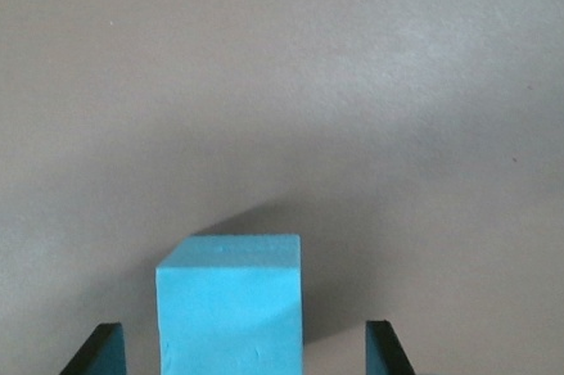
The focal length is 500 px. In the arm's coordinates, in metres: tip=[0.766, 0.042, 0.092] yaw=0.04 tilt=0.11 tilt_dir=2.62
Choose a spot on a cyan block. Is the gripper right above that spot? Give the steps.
Cyan block: pixel (233, 339)
Spot straight below the gripper: (260, 292)
Error right in the image ≈ -0.012 m
Error up in the image ≈ -0.021 m
Image right, in the arm's axes = (cos(yaw), sin(yaw)) = (cos(0.04), sin(0.04)) = (0.999, 0.040)
Image up, in the arm's axes = (-sin(yaw), cos(yaw)) = (-0.040, 0.999)
Move = error right × image right + error up × image up = -0.012 × (0.999, 0.040) + (-0.021) × (-0.040, 0.999) = (-0.011, -0.021) m
Target = tip + move = (0.766, 0.042) + (-0.011, -0.021) = (0.755, 0.021) m
Distance to move = √((-0.011)² + (-0.021)²) = 0.024 m
Lined up (within 0.02 m)? 0.024 ≥ 0.02, so no
